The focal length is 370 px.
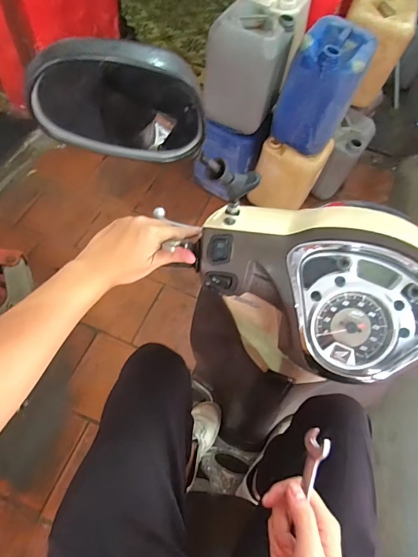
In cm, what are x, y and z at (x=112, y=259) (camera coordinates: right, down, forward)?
(-10.9, -2.2, 41.4)

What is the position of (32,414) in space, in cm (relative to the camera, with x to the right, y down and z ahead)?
(-61.7, 47.7, 128.9)

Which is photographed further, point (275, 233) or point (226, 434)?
point (226, 434)

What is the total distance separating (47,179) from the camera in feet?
5.998

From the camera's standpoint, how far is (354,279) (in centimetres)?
43.2

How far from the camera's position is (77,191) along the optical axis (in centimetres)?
180.2

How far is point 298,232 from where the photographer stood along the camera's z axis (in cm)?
43.6

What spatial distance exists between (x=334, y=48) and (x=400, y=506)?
1.520m

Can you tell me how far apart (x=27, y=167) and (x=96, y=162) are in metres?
0.338

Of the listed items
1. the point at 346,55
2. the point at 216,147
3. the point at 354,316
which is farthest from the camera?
the point at 216,147

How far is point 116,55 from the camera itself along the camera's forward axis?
0.241m

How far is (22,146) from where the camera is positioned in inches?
74.37

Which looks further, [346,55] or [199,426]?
[346,55]

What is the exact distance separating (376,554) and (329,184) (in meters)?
1.649

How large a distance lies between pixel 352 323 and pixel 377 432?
995 mm

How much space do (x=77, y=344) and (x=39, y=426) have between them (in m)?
0.306

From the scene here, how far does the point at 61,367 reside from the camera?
1.360m

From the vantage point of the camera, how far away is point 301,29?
1.535 metres

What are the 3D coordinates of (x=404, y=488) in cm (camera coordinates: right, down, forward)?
(63.5, 68.3, 119.9)

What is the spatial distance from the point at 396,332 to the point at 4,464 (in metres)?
1.303

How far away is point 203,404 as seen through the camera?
3.387ft

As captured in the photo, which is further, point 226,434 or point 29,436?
point 29,436

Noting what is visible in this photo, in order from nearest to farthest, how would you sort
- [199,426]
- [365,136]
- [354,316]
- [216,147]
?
1. [354,316]
2. [199,426]
3. [216,147]
4. [365,136]
